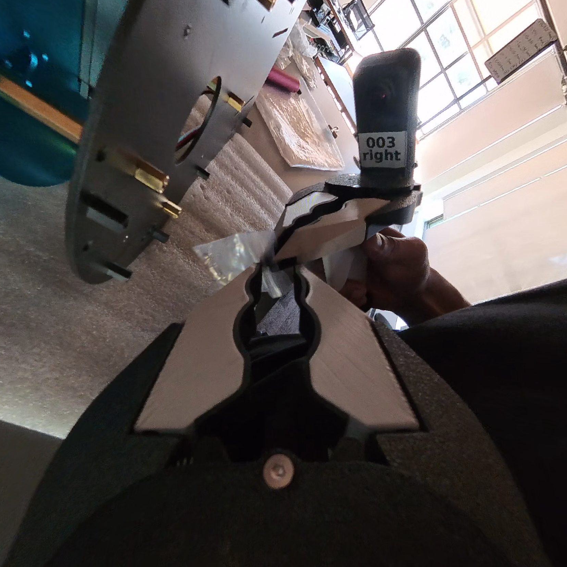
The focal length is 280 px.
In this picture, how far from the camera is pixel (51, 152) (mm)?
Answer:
Relative to the camera, pixel (51, 152) sits at a depth of 117mm.
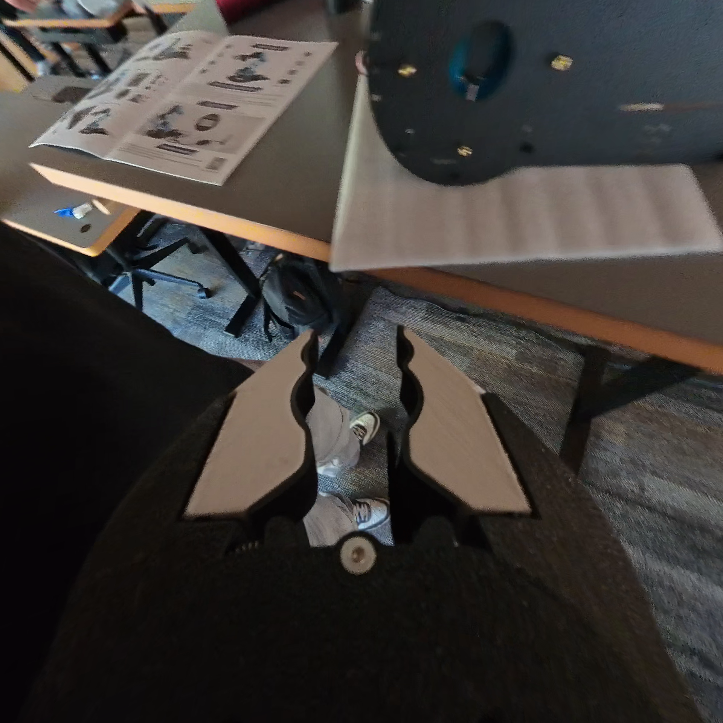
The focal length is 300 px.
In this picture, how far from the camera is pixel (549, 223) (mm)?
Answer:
Relative to the camera, pixel (549, 223) sits at a depth of 238mm.
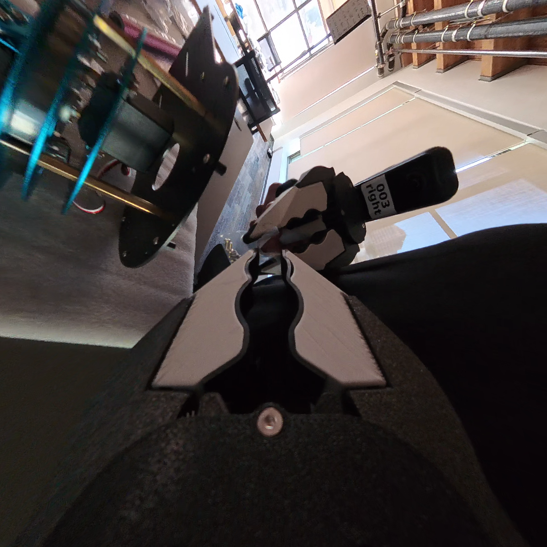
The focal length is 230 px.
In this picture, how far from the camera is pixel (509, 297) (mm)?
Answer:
Relative to the camera, pixel (509, 297) sits at a depth of 190mm.
